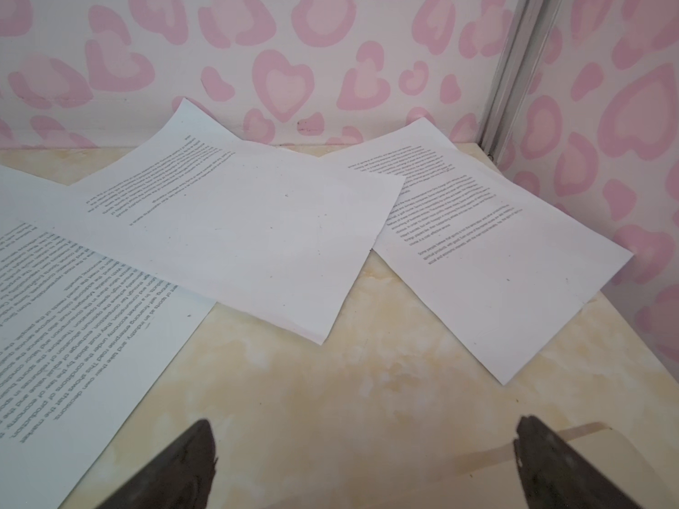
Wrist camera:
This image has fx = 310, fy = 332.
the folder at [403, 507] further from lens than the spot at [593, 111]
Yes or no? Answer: no
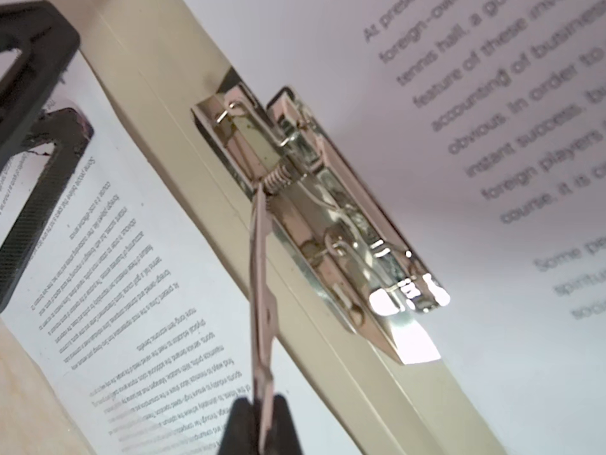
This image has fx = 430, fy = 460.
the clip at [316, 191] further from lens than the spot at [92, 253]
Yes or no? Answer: no
